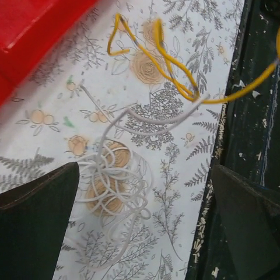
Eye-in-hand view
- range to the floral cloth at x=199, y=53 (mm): 283
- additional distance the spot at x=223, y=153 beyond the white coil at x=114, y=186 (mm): 62
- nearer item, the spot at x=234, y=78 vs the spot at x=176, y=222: spot at x=176, y=222
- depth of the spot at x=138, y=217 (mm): 237
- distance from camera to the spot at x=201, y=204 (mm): 268
